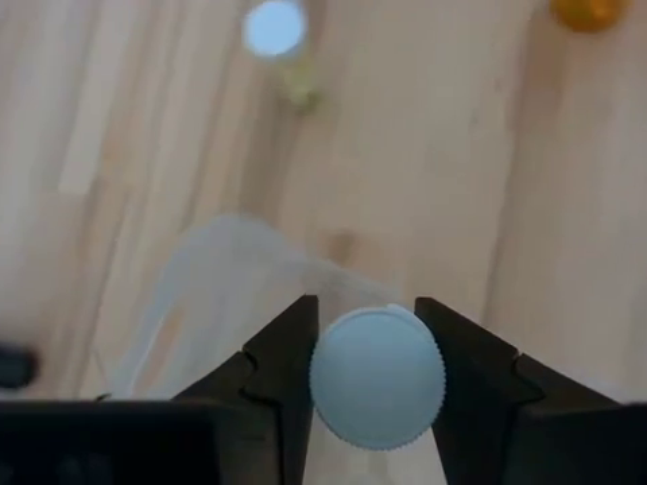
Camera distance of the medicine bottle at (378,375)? About 3.2 in
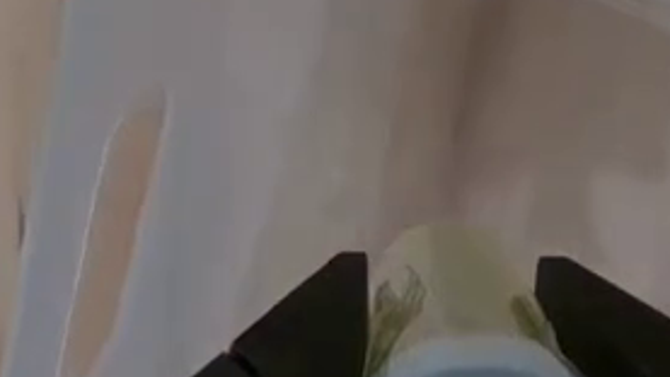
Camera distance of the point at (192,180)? About 7.4 in
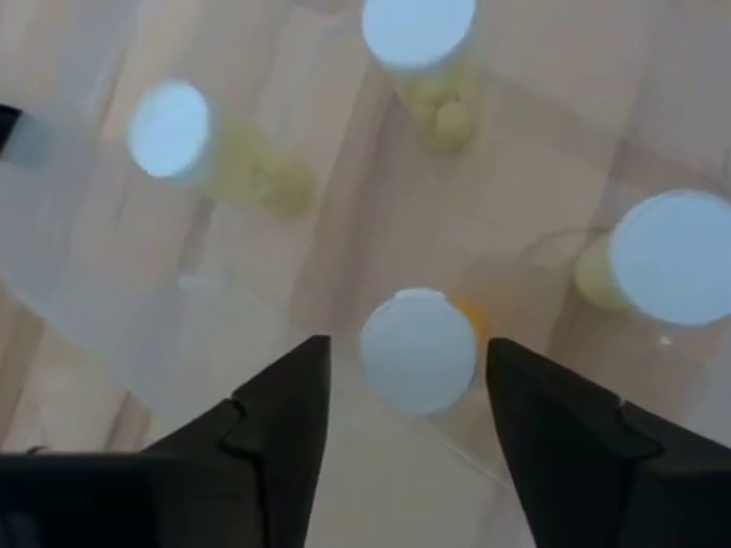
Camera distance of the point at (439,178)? About 7.0 in
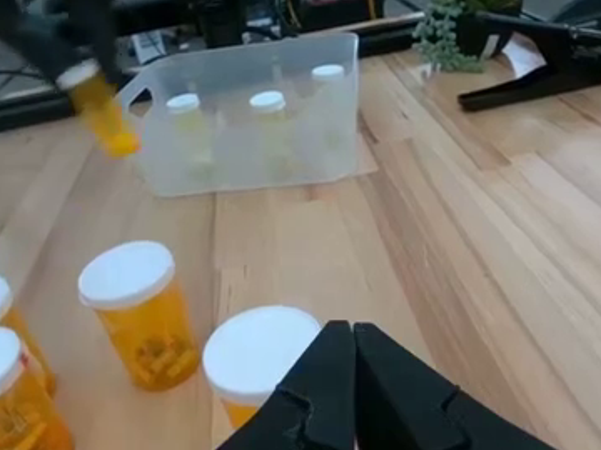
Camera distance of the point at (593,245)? About 12.6 in
